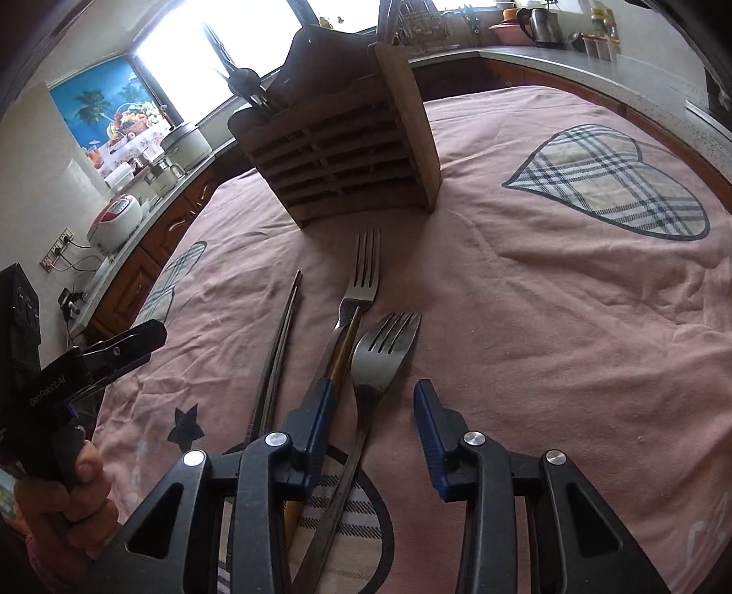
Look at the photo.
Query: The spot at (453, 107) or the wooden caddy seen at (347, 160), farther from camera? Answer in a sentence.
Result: My answer is the spot at (453, 107).
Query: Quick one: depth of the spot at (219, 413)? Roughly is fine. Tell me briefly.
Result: 165mm, roughly.
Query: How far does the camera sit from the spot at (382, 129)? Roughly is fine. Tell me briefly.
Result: 162mm.
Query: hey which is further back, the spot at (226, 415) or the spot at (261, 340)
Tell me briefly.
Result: Farther: the spot at (261, 340)
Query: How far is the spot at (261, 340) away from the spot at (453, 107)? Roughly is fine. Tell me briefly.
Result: Around 453mm.
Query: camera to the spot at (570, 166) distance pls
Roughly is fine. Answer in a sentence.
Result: I'd say 179mm.
